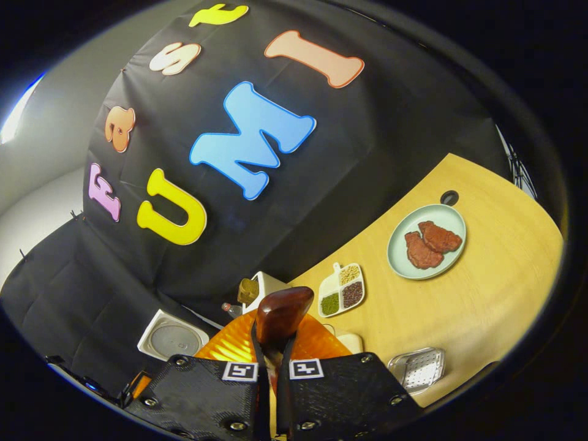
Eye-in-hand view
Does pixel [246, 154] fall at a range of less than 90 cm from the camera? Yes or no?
Yes.
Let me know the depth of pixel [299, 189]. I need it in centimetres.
56.5
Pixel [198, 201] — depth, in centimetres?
57.0
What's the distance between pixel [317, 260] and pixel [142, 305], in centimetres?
84.1
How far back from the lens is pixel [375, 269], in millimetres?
514
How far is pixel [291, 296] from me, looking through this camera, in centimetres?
8.5
